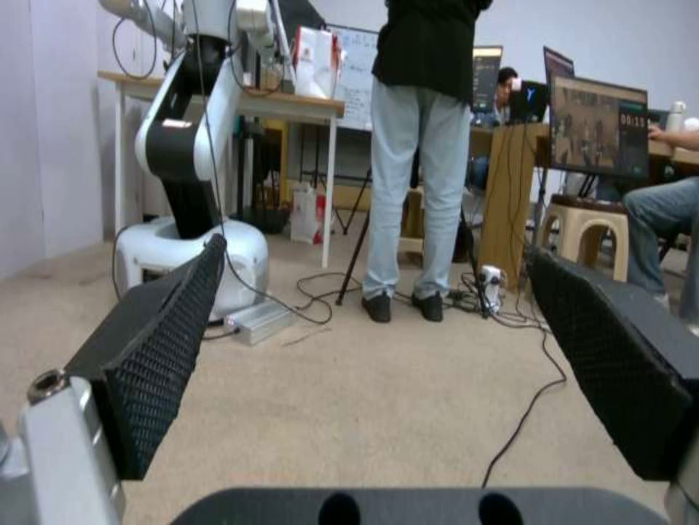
Operator: Give me the direct distance from pixel x=62, y=229 to pixel x=589, y=63. In cm, please. Digits only.
Robot: 507
Operator: Give me the depth of pixel x=665, y=40. In cm, please. Digits only.
Robot: 400
Operator: What's the distance to pixel x=72, y=75 from the camera position (cm)? Digits only.
Robot: 175
